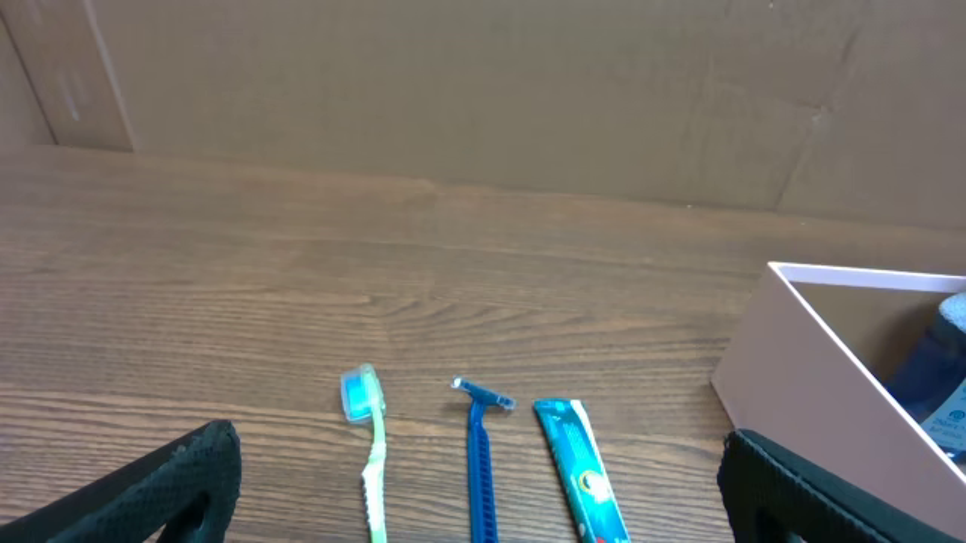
The box at 847,430: nearer than 40 centimetres to the end effector's fingertips? Return a boolean.
true
